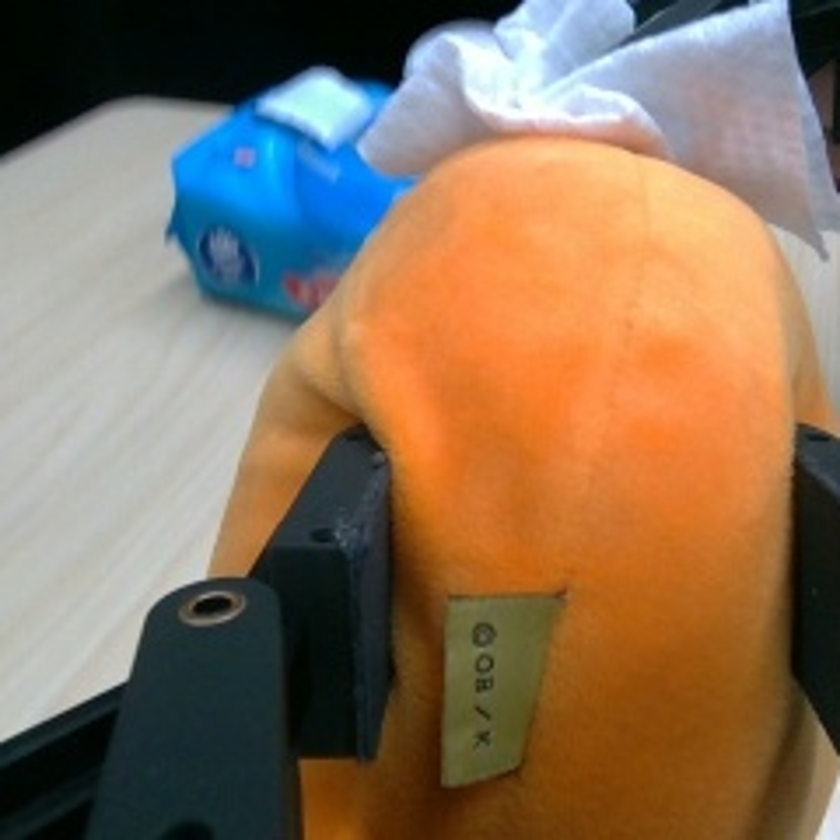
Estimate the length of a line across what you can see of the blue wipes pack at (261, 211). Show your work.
True span ≈ 12.3 cm
Endpoints: (203, 290), (360, 80)
Span in the image = √((360 − 203)² + (290 − 80)²) = 262 px
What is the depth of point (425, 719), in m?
0.080
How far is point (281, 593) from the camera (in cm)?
6.6
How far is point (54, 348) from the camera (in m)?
0.343
